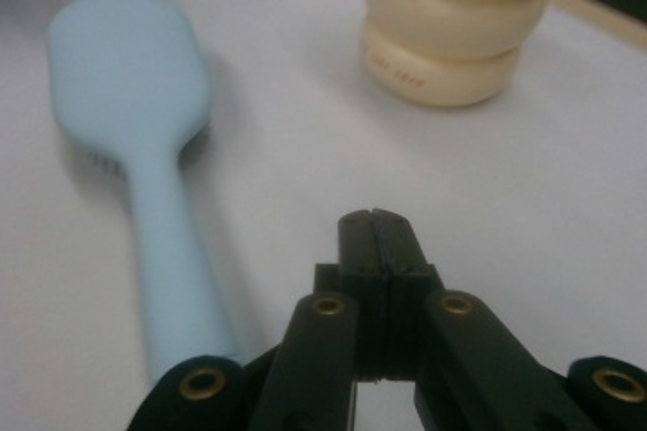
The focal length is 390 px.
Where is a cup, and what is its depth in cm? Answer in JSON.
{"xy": [446, 54], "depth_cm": 21.1}
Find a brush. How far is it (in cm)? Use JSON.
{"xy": [130, 81], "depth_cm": 18.7}
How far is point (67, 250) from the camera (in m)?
0.171
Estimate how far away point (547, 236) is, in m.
0.197
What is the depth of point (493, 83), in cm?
23.1
